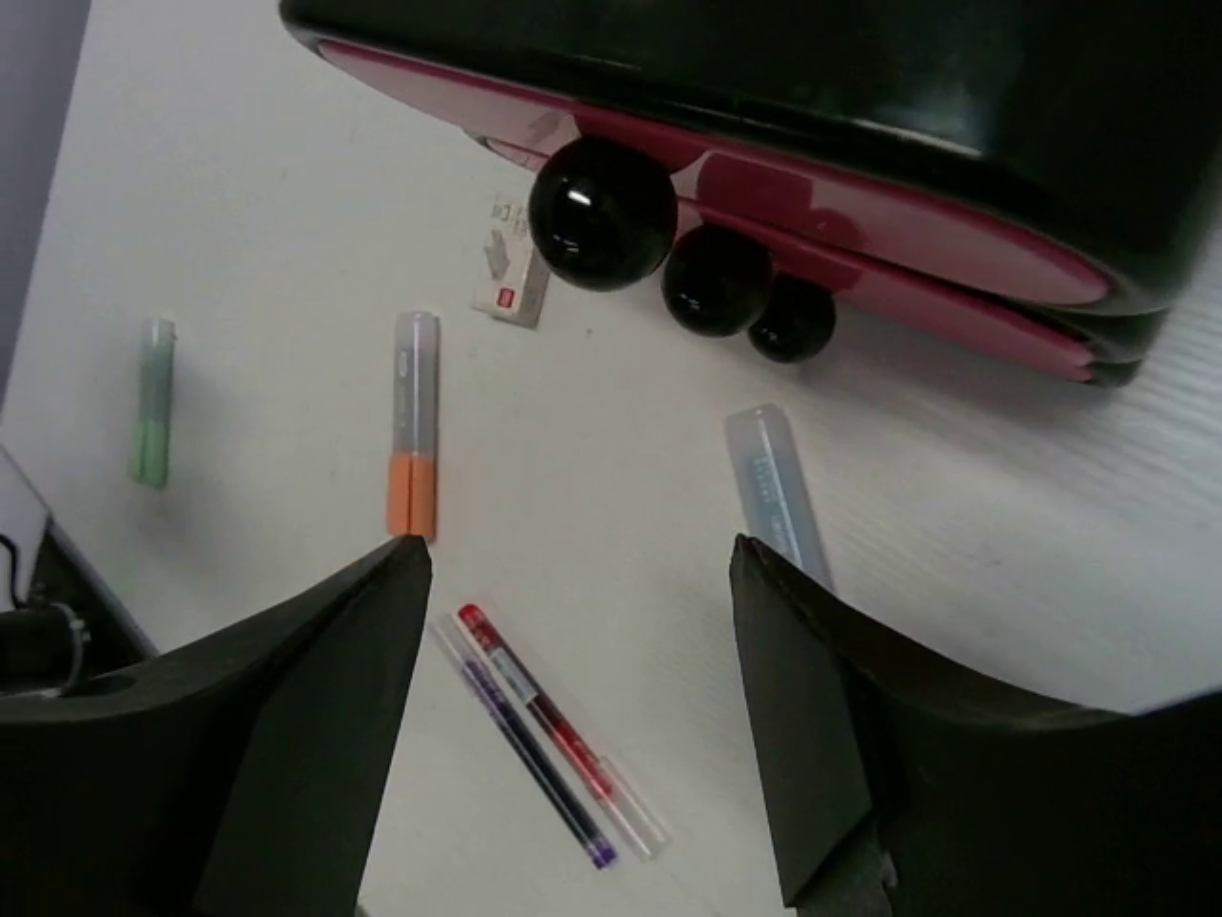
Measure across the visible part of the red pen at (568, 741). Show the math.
Actual size ~ 14.2 cm
Edge pixels: (460, 609), (658, 850)
Size in the image = sqrt((658 - 460)**2 + (850 - 609)**2) = 312 px
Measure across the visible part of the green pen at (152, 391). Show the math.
Actual size ~ 11.7 cm
Edge pixels: (147, 485), (157, 319)
Size in the image = sqrt((157 - 147)**2 + (485 - 319)**2) = 166 px
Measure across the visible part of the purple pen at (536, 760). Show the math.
Actual size ~ 14.2 cm
Edge pixels: (437, 621), (609, 864)
Size in the image = sqrt((609 - 437)**2 + (864 - 621)**2) = 298 px
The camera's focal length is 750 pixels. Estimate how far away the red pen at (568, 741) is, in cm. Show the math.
Distance = focal length * actual size / size in the image = 750 * 14.2 / 312 = 34.1 cm
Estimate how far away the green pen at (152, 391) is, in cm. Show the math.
Distance = focal length * actual size / size in the image = 750 * 11.7 / 166 = 52.9 cm
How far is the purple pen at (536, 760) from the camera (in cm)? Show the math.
Distance = focal length * actual size / size in the image = 750 * 14.2 / 298 = 35.7 cm
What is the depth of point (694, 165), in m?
0.13
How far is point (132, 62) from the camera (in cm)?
56.7
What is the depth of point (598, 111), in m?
0.12
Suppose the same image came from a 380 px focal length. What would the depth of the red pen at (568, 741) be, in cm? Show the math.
Distance = focal length * actual size / size in the image = 380 * 14.2 / 312 = 17.3 cm
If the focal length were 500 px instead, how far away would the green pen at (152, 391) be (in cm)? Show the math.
Distance = focal length * actual size / size in the image = 500 * 11.7 / 166 = 35.2 cm
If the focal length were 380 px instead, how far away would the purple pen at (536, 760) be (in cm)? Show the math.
Distance = focal length * actual size / size in the image = 380 * 14.2 / 298 = 18.1 cm
